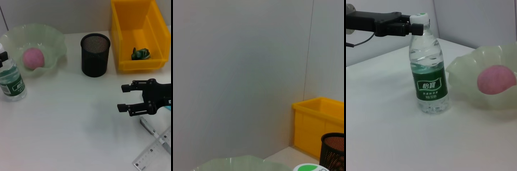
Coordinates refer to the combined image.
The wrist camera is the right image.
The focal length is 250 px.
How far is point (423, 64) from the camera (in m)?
0.420
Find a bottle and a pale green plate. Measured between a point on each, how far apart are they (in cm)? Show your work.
Bottle: at (429, 76), depth ≈ 42.6 cm
Pale green plate: at (467, 80), depth ≈ 52.3 cm
Difference in the image plane ≈ 8.8 cm
Depth difference = 52.3 - 42.6 = 9.7 cm
Total distance = sqrt(difference in the image plane^2 + depth difference^2) = sqrt(8.8^2 + 9.7^2) = 13.1 cm
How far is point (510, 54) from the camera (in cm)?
54.2
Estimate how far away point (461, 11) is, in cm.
75.3
